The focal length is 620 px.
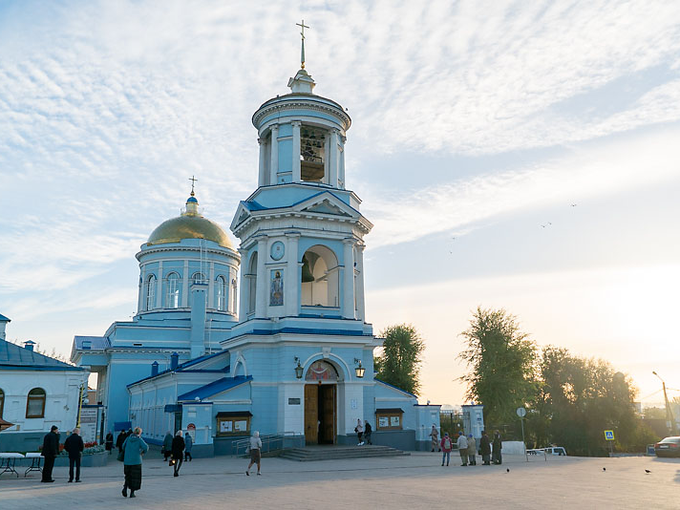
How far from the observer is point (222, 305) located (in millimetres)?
52531

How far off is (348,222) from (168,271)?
2505 centimetres

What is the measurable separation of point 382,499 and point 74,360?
4512 cm

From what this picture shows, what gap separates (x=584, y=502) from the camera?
12.5 meters

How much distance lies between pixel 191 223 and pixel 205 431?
95.1ft

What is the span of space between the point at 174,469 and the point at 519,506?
12.2 meters

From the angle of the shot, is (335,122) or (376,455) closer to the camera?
(376,455)

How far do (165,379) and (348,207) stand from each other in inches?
546

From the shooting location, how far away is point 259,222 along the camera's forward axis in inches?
1218

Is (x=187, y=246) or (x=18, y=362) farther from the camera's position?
(x=187, y=246)

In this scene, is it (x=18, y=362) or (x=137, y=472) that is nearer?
(x=137, y=472)

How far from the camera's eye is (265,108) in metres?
32.8

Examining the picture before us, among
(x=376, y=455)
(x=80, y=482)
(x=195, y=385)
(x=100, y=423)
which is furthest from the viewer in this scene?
(x=100, y=423)

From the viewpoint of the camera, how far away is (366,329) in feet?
101

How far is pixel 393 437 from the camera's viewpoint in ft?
100

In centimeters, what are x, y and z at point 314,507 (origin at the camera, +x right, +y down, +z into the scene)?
(-49, 484, 1179)

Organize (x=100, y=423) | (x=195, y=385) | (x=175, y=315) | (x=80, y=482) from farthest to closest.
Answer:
1. (x=175, y=315)
2. (x=100, y=423)
3. (x=195, y=385)
4. (x=80, y=482)

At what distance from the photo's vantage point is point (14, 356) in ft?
90.4

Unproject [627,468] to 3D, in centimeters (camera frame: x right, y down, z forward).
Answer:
(1044, 774, 2235)

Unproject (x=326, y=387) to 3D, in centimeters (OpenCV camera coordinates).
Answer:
(-68, 647, 3009)

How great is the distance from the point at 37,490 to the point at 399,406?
19.6m

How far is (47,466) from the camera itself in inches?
676

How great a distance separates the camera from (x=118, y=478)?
62.3 ft
